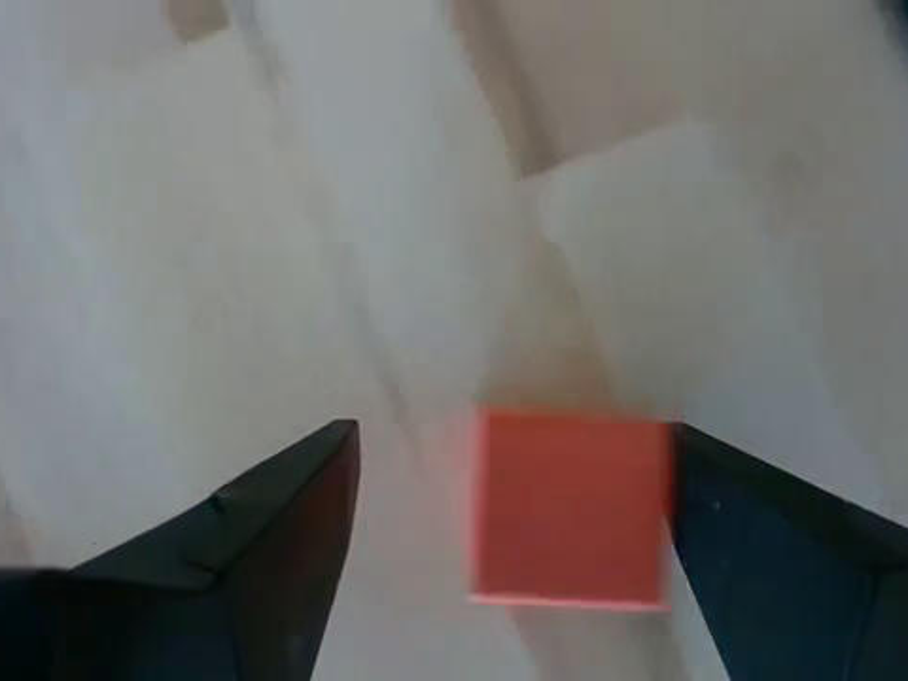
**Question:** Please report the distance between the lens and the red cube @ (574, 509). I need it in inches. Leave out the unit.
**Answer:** 3.6

